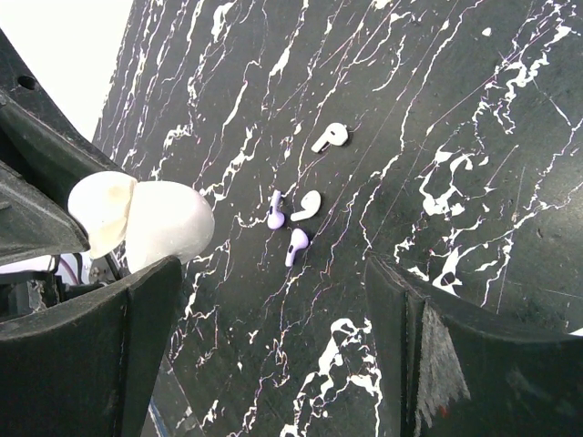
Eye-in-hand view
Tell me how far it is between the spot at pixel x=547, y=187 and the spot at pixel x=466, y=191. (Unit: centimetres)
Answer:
Roughly 3.9 cm
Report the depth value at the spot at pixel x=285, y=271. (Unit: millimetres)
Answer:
Roughly 299 mm
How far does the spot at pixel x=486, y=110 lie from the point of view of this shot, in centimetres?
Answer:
Roughly 20.3 cm
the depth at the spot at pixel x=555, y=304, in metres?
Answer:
Roughly 0.176 m
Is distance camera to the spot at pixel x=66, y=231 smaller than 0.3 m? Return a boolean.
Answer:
True
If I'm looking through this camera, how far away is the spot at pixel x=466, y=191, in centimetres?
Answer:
Roughly 20.7 cm
